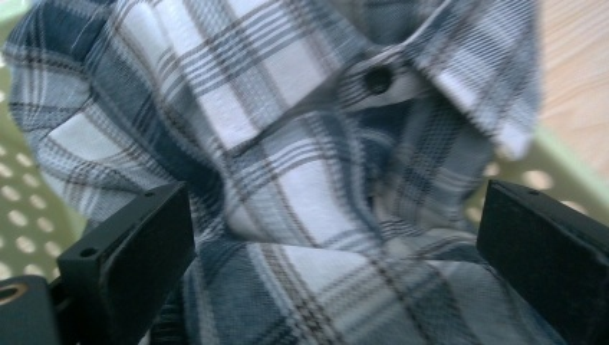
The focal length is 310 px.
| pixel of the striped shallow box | not found |
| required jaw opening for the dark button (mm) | 10 |
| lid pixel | can't see any lid |
